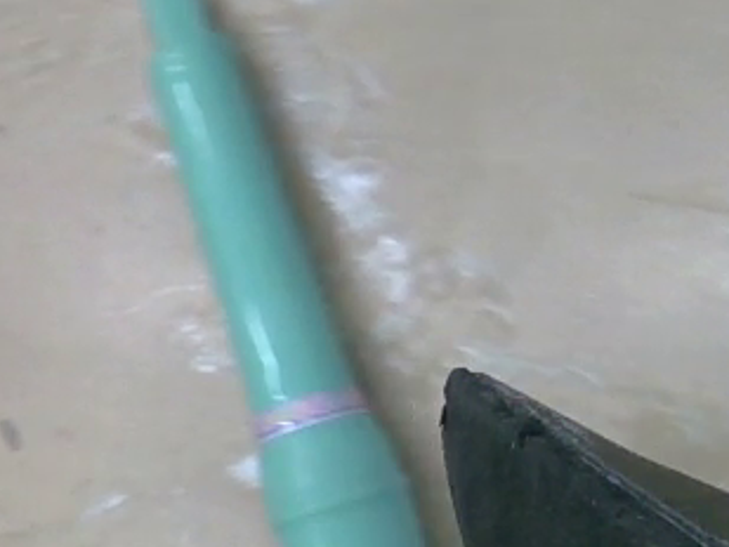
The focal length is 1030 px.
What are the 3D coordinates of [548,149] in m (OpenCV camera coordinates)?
(0.055, -0.039, 0.339)

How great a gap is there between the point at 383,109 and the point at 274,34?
0.167 ft

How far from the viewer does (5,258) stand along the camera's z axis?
40.0 centimetres

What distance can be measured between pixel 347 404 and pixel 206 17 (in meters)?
0.146

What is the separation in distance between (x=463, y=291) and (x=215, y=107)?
0.333 feet

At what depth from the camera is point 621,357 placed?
32.8cm

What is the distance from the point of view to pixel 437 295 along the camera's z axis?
34.6cm

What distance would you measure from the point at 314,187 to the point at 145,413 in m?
0.105

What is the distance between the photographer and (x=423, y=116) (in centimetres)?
35.1

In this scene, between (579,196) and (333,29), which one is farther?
(333,29)

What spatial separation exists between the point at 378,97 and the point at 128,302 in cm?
11.9

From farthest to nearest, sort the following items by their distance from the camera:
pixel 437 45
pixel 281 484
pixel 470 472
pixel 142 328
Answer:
1. pixel 142 328
2. pixel 437 45
3. pixel 281 484
4. pixel 470 472

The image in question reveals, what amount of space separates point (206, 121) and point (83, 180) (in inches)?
3.00

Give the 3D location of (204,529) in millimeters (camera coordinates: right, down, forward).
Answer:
(-58, 92, 364)

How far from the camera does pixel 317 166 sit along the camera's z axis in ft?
1.186

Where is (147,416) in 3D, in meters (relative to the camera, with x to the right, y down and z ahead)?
(-0.081, 0.053, 0.374)

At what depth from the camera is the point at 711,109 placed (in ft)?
1.069

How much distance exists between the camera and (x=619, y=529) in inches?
3.95

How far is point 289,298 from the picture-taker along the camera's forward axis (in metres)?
0.327

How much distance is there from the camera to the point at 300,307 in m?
0.327

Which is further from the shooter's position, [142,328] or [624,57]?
[142,328]

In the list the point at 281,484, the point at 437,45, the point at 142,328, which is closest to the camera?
the point at 281,484
